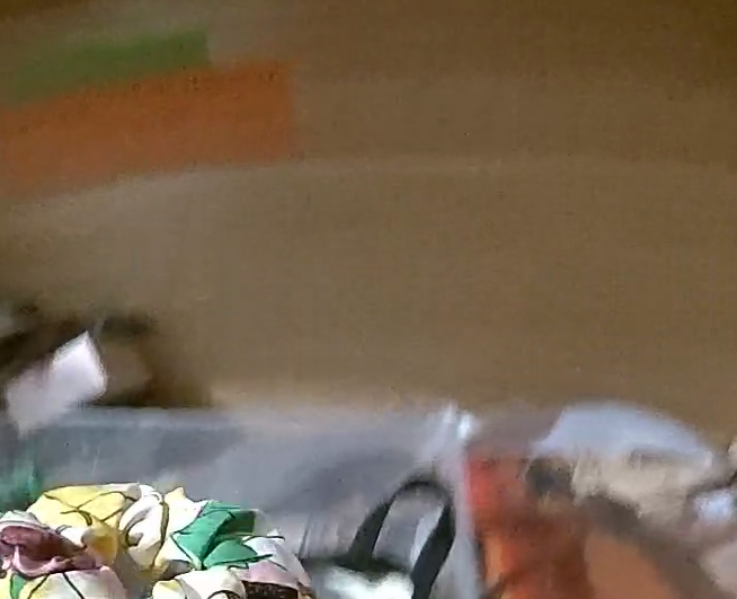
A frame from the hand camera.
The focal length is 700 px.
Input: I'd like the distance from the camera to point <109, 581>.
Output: I'd say 11.5 centimetres.
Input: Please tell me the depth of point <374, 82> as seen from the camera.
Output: Its depth is about 40.0 centimetres.
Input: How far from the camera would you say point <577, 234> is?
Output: That's 41.0 centimetres.
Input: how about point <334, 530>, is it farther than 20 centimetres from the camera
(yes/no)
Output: Yes
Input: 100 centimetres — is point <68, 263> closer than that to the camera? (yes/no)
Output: Yes
